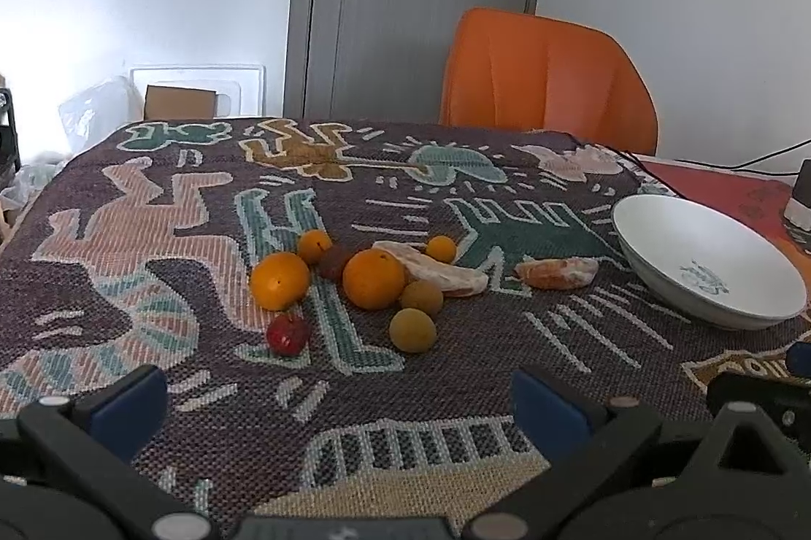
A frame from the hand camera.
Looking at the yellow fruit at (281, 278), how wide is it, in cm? Somewhere near 3.9 cm.
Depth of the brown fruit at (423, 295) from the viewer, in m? About 0.346 m.
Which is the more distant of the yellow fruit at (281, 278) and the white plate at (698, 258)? the white plate
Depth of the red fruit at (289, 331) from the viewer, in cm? The camera is 30.6 cm from the red fruit at (289, 331).
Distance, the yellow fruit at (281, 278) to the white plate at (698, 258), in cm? Somewhere around 40.6 cm.
